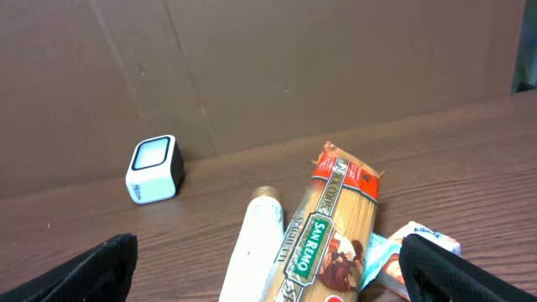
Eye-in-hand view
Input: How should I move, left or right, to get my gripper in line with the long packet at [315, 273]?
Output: right
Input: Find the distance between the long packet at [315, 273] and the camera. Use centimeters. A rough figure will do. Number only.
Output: 23
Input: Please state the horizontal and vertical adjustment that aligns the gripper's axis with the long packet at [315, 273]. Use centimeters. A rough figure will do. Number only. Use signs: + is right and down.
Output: 4, 12
